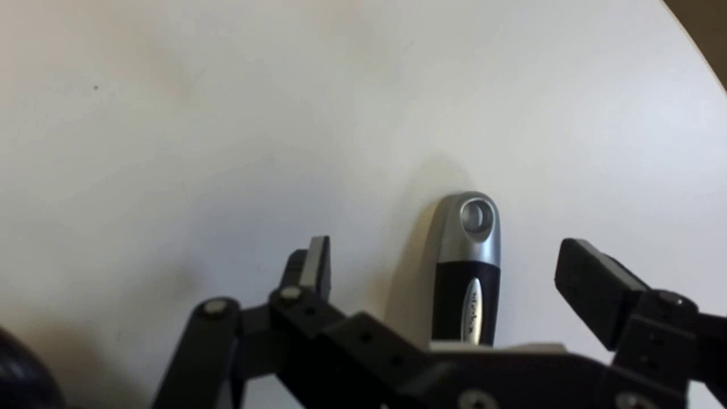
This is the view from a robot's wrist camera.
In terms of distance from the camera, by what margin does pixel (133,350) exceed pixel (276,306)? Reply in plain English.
Something like 98mm.
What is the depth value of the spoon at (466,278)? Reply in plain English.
That's 193mm.
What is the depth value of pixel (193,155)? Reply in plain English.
I'd say 210mm.
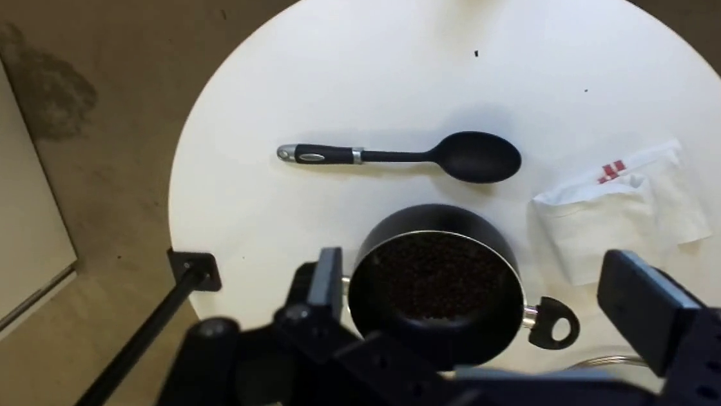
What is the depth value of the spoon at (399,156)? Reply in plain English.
That's 645mm.
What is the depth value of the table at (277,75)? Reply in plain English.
I'd say 663mm.
